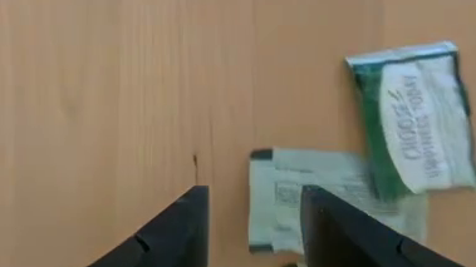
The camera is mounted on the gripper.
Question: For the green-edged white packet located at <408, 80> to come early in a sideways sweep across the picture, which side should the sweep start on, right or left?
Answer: right

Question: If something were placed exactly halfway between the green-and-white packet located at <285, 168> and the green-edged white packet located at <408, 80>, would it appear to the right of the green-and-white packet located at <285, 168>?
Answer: yes

